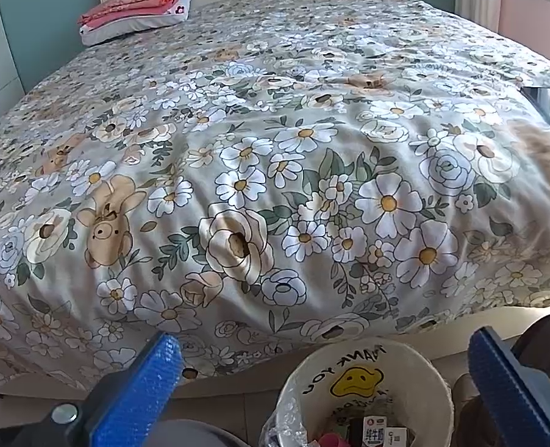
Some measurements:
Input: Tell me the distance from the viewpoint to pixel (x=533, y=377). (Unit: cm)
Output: The depth is 7 cm.
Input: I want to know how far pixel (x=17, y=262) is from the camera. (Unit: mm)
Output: That's 418 mm.
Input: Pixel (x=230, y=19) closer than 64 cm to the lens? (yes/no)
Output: no
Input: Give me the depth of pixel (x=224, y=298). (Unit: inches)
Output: Looks like 16 in.
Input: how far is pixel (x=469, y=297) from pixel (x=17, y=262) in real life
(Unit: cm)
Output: About 63 cm.
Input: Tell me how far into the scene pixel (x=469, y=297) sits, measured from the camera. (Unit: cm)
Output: Around 47 cm.
